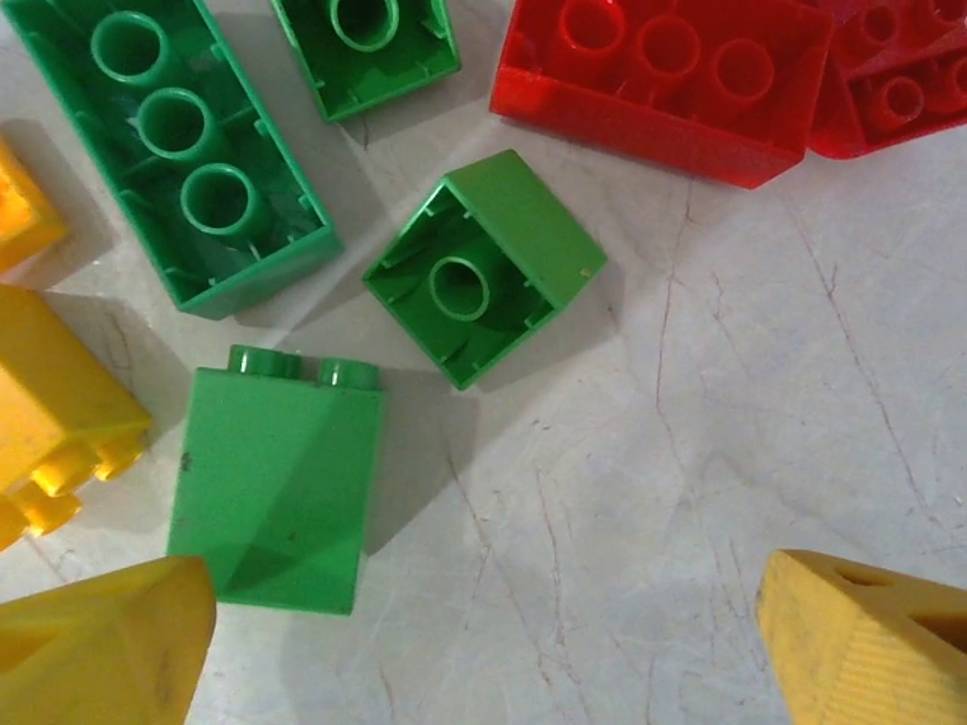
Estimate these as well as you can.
Q: If the image were mistakenly rotated 180 degrees, which side of centre would the red lego near <700, 86> land on, right or left?
A) right B) left
A: B)
Q: If the red lego near <700, 86> and the green lego near <491, 257> swapped places, would the red lego near <700, 86> end up farther right in the picture?
A) yes B) no
A: B)
